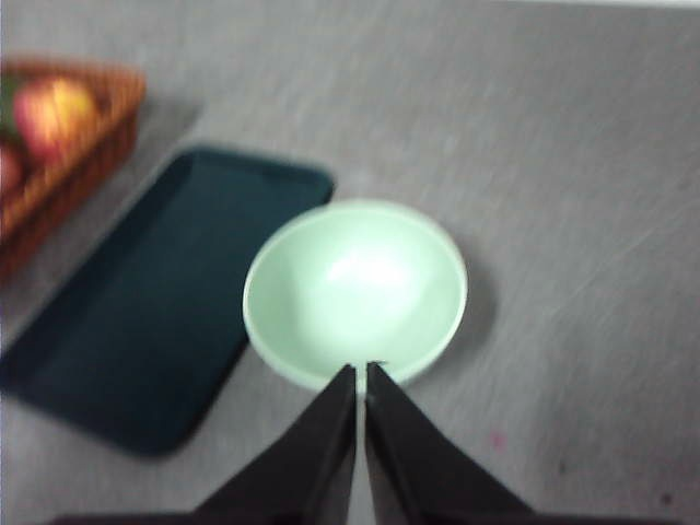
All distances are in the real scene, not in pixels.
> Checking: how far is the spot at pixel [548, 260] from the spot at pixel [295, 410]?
Around 20.9 cm
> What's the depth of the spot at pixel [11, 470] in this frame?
Around 31.2 cm
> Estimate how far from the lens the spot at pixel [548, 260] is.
Around 36.5 cm
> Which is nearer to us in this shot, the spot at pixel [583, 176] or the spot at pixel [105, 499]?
The spot at pixel [105, 499]
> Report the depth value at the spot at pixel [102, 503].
Around 29.5 cm
